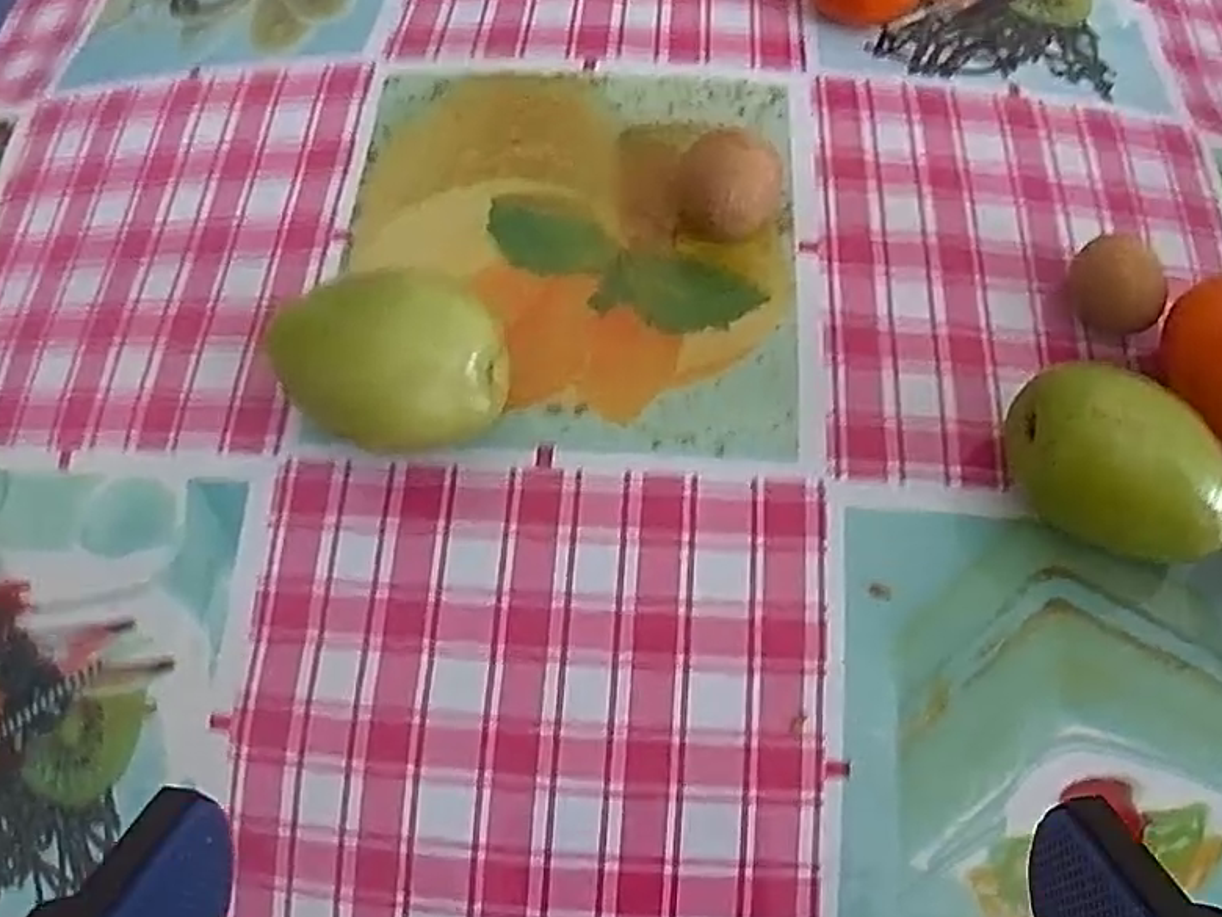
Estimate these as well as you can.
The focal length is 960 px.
In the camera image, which one lacks the other on its left side: the green mango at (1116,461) or the small brown fruit at (732,177)? the small brown fruit
Suppose a caption reads 'the small brown fruit at (732,177) appears on the right side of the green mango'. Is the caption in error? yes
